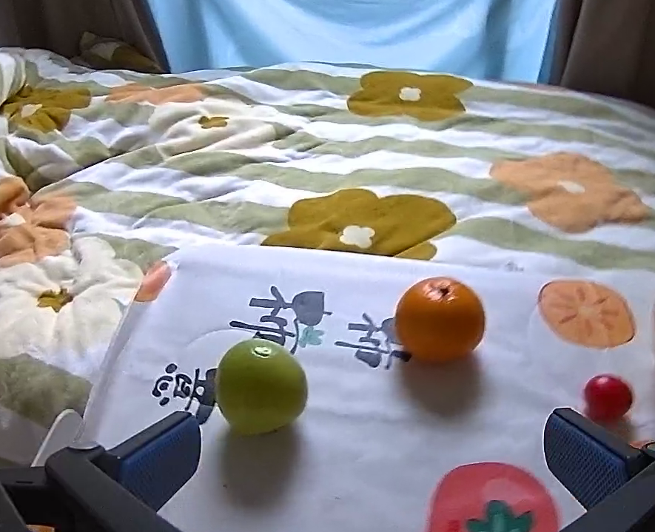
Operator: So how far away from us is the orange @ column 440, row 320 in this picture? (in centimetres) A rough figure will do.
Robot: 35 cm.
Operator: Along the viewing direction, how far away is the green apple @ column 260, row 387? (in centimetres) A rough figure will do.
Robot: 30 cm.
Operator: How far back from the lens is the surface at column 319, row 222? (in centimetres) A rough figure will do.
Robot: 85 cm.
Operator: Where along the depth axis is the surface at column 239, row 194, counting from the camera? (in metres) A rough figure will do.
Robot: 0.93 m.
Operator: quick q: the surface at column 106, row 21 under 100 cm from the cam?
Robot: No.
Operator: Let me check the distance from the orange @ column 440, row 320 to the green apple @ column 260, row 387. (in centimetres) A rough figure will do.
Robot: 12 cm.
